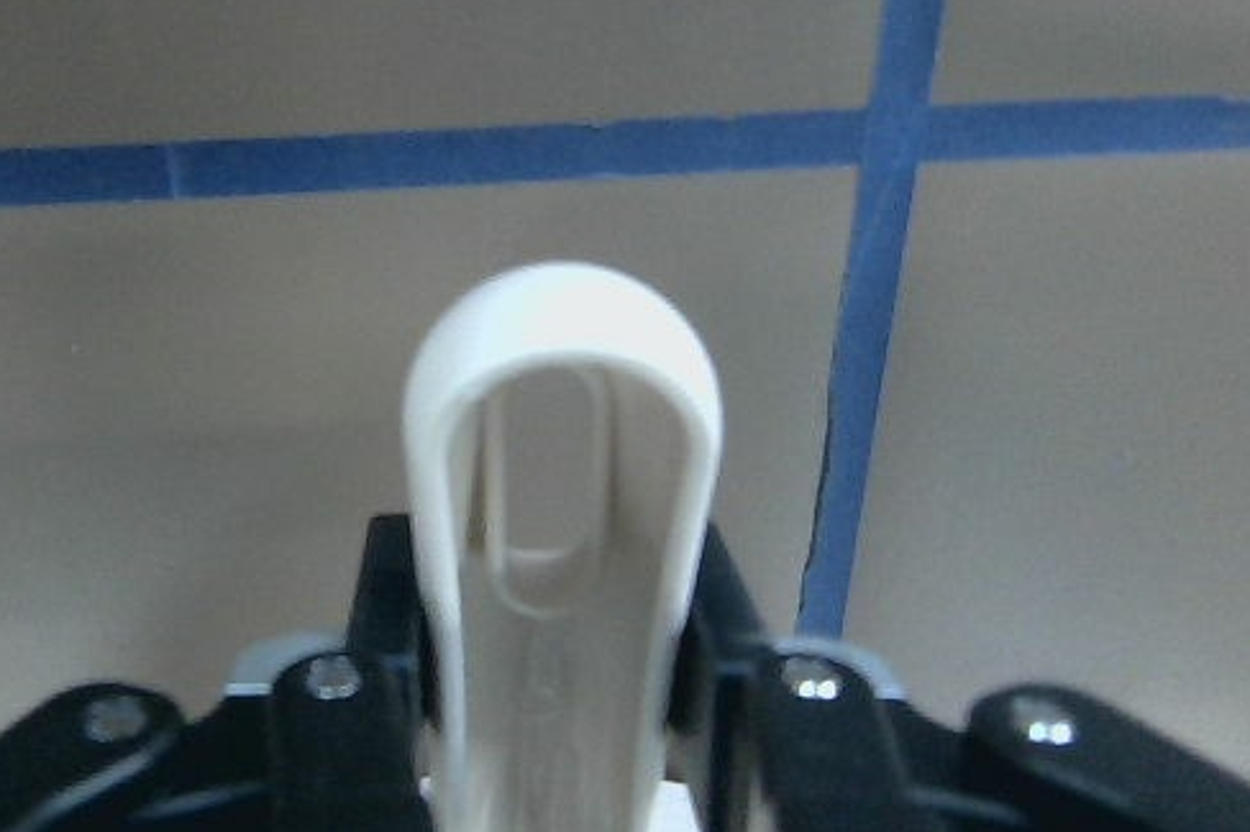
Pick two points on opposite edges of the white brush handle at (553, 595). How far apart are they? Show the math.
Physical span ≈ 3.0 cm
Edges: (423, 595), (687, 595)
Span in the image = 687 - 423 = 264 px
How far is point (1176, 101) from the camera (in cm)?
19.7
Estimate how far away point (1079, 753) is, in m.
0.099
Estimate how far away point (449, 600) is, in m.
0.132
